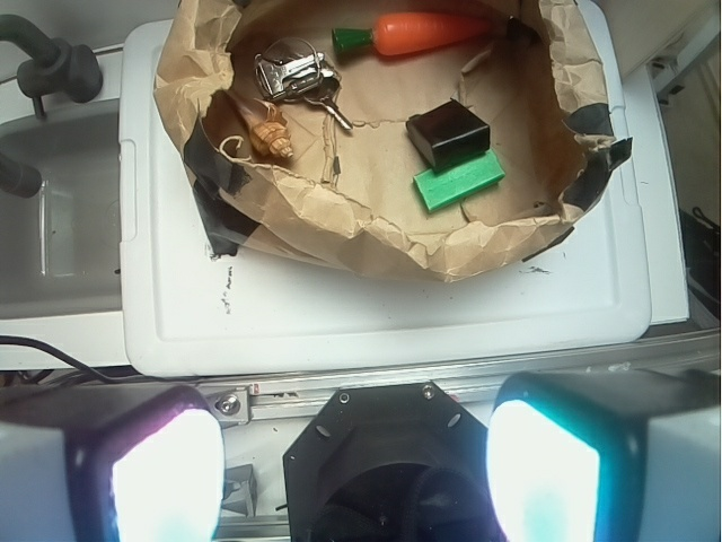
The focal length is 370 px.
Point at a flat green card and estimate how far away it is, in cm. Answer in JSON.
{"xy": [458, 182], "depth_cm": 26.9}
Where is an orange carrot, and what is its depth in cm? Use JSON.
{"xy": [428, 31], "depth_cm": 27.5}
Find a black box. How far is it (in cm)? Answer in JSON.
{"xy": [448, 133], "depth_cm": 25.1}
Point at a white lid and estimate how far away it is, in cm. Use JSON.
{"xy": [396, 305], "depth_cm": 28.1}
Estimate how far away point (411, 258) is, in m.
0.165
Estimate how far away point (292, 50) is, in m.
0.291
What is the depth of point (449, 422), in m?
0.258
